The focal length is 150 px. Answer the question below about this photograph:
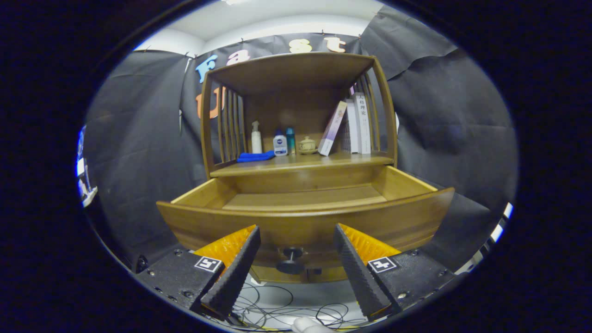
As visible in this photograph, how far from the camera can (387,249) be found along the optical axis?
8.5 centimetres

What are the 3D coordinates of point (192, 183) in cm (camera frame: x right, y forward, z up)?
(-99.8, 110.2, -16.0)

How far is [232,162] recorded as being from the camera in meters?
0.56

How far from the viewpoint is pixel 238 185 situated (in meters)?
0.51

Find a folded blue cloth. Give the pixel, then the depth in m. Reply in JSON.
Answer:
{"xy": [255, 157], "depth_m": 0.612}

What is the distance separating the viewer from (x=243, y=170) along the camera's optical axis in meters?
0.41

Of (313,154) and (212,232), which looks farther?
(313,154)

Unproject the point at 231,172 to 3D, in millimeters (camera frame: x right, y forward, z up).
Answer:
(-203, 404, -15)

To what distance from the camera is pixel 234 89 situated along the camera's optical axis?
0.56m

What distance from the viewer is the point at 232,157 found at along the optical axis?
613 millimetres

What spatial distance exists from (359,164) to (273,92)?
2.014 ft

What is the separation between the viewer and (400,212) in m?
0.16

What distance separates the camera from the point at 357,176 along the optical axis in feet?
1.58

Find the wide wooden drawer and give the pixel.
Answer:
[305, 222]

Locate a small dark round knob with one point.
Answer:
(291, 261)

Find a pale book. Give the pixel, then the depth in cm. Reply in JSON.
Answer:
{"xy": [333, 128], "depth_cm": 52.7}

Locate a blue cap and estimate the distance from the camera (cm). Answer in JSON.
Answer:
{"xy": [279, 132], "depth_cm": 69.3}

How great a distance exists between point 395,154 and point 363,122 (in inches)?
8.09

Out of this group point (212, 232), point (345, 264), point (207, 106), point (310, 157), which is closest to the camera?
point (345, 264)

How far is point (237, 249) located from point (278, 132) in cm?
65.7

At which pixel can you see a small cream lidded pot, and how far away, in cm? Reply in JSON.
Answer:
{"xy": [307, 145], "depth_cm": 66.8}

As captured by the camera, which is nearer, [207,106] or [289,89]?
[207,106]

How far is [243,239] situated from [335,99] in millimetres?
790
